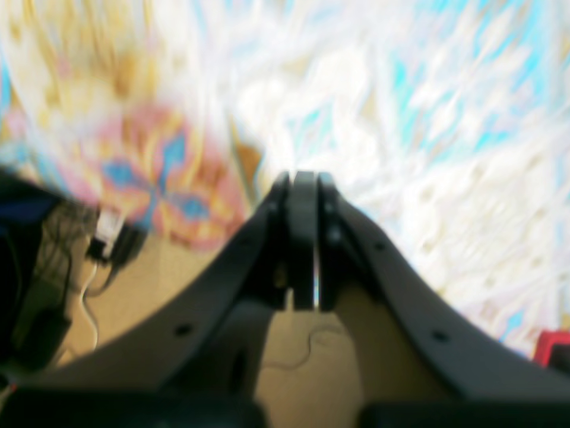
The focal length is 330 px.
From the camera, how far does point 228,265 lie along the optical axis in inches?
3.06

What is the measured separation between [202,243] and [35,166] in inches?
3.79

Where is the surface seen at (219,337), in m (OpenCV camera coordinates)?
(-0.012, 0.023, 0.061)

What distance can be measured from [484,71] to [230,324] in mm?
190

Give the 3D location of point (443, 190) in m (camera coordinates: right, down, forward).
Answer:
(0.097, -0.014, 0.191)

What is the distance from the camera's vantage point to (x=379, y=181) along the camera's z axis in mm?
188

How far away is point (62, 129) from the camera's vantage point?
0.587ft

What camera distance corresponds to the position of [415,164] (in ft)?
0.610

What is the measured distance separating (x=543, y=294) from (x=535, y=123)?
11.8 cm

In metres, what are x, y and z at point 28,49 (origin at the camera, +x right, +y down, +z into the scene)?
(-0.125, -0.081, 0.168)

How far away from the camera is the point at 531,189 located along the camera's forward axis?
0.627 feet

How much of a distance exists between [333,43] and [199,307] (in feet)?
0.500

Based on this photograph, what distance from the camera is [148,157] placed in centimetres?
18.3

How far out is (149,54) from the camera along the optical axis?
169mm

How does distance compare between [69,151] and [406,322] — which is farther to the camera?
[69,151]

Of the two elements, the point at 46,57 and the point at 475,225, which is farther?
the point at 475,225

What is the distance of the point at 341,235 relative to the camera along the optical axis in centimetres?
9.0

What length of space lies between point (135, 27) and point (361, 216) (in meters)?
0.151

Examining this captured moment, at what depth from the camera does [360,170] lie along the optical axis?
0.187 meters

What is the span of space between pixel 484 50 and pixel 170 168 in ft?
0.601

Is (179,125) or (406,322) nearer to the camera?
(406,322)
